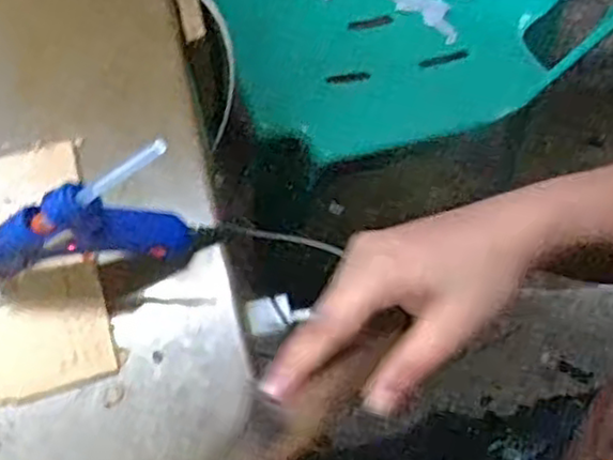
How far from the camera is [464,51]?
914 mm

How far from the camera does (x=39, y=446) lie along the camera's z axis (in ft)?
1.354

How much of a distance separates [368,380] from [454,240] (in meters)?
0.080

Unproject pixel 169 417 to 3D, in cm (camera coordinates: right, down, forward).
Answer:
(-7.9, 10.7, 42.8)

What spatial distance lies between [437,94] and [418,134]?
5.2 centimetres

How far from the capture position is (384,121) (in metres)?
0.948

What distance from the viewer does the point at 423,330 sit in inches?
14.30

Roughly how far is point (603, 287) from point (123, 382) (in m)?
0.260

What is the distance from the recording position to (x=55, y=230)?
1.261 ft

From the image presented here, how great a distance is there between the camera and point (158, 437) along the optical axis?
0.424m

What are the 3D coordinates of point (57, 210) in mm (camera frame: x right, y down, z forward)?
(-130, -10, 377)

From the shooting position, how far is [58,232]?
38.7 centimetres

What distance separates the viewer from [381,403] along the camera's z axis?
36.3cm

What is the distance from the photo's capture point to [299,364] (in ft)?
1.141

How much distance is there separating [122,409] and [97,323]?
0.051m

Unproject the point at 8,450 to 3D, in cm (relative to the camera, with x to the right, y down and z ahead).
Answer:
(-16.8, 12.5, 41.0)

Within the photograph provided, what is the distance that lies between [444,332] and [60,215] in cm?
19.8
